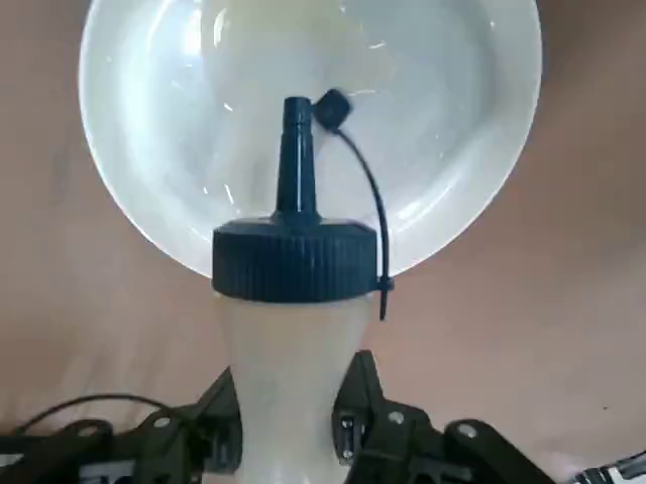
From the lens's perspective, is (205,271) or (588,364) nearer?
(205,271)

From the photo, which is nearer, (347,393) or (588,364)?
(347,393)

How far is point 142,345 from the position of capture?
0.268 metres

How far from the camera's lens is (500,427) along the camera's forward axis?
48.9cm

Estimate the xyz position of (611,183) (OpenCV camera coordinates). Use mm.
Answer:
(171, -38, 232)

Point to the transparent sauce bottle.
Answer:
(288, 373)

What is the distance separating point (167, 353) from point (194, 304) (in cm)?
5.9

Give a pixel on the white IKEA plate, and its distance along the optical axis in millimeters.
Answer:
(152, 120), 158 millimeters

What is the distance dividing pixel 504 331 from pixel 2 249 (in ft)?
1.149

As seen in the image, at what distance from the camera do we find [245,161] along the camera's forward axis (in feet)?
0.607

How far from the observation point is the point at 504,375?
38.9cm

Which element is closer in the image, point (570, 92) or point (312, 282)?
point (312, 282)

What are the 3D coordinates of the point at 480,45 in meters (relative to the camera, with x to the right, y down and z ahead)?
(0.062, -0.081, 0.156)

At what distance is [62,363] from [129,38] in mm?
234

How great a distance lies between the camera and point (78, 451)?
87mm

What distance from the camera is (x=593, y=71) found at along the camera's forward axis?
0.181m

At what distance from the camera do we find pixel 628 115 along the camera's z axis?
0.201 metres

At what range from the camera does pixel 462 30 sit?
0.153 meters

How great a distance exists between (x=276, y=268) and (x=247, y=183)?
0.107m
